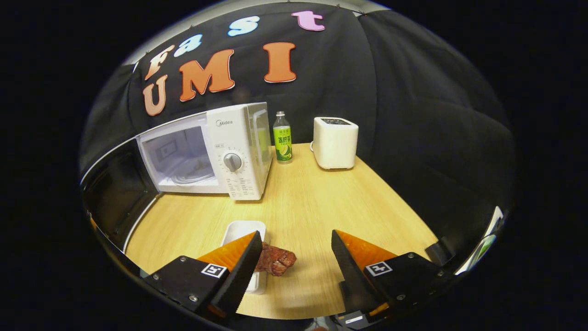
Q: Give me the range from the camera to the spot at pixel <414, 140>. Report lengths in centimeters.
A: 52.9 centimeters
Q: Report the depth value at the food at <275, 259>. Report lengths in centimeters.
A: 12.5 centimeters
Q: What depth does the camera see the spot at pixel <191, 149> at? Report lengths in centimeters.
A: 53.3 centimeters
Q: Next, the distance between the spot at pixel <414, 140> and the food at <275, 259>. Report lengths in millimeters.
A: 771 millimeters
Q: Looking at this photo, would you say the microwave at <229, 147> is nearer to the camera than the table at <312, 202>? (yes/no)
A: yes
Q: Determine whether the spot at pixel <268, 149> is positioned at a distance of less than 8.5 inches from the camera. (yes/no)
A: no
